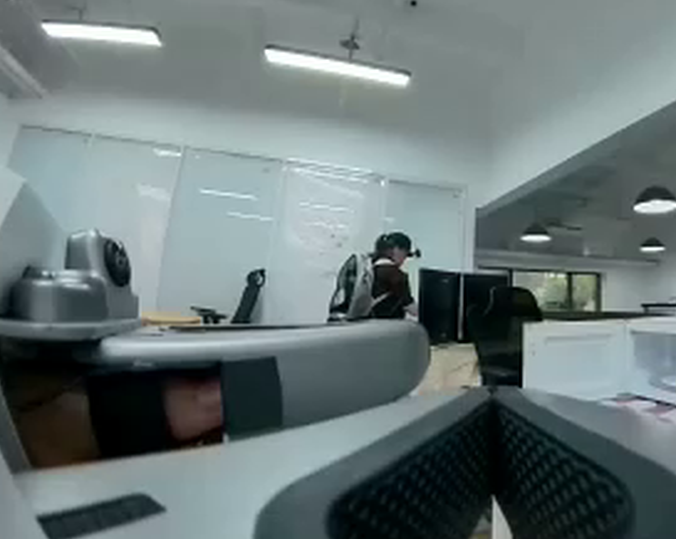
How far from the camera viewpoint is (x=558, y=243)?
5731 mm

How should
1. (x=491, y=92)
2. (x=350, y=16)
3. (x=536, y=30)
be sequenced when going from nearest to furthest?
(x=536, y=30)
(x=350, y=16)
(x=491, y=92)

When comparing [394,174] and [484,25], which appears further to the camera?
[394,174]

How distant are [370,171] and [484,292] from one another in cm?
221.9

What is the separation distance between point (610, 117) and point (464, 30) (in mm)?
1983

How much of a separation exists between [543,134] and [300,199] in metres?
2.54

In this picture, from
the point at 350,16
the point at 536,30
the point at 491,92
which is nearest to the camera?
the point at 536,30

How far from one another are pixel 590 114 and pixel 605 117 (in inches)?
7.48

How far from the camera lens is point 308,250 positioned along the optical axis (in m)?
4.06

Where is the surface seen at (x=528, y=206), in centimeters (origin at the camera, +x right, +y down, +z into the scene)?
(325.8, -107.8, 587.0)

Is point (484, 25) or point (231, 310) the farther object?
point (231, 310)

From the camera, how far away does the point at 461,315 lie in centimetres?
241.0

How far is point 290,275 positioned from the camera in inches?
159.01

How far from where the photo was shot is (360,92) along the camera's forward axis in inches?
160.26

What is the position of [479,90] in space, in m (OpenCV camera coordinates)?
(1.560, -2.162, 3.929)

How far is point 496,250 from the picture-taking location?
5900 millimetres

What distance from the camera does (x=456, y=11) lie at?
2.91 m

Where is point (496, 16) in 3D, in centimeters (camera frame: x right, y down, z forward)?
(131.6, -242.1, 282.6)

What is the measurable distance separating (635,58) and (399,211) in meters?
2.89

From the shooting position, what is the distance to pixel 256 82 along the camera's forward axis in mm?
4079

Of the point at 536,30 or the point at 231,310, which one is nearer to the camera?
the point at 536,30

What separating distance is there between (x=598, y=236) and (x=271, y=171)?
5540mm

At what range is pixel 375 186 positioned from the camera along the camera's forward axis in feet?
13.52
